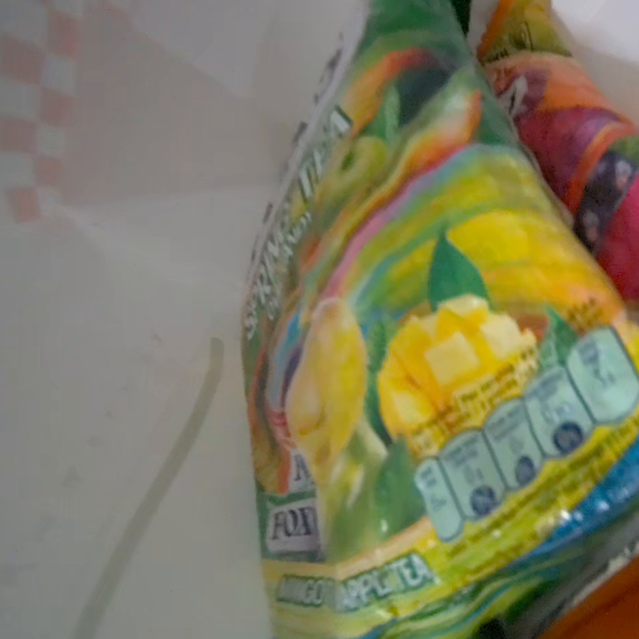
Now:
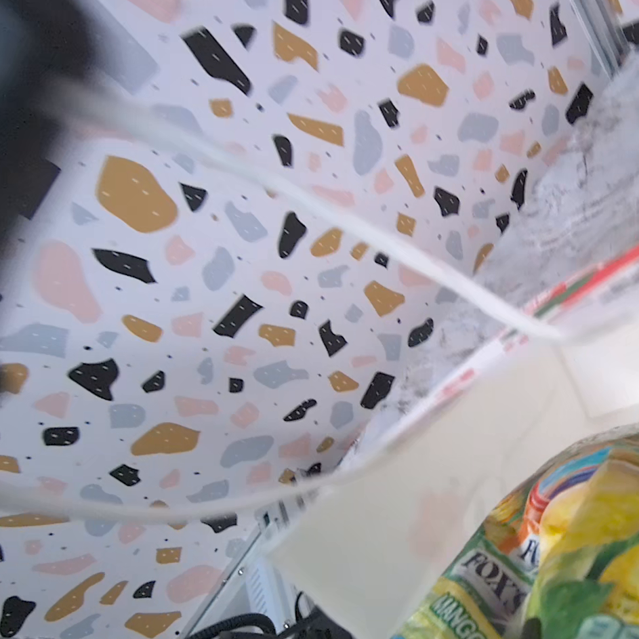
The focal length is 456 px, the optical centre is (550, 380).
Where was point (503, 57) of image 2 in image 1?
out of view
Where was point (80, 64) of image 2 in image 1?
moved
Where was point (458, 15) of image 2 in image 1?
out of view
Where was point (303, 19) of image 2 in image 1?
out of view
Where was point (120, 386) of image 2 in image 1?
out of view
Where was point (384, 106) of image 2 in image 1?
out of view
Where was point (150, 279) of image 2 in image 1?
out of view
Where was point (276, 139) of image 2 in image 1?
out of view
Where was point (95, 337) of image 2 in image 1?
out of view
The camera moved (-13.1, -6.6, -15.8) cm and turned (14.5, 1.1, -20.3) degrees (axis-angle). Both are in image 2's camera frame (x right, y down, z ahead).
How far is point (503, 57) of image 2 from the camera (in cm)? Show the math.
Match in image 1: out of view, so can't triangulate
Depth by eye ≈ 59.9 cm
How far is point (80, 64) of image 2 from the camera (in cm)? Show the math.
Match in image 1: it moved, so can't triangulate
Depth by eye ≈ 7.5 cm
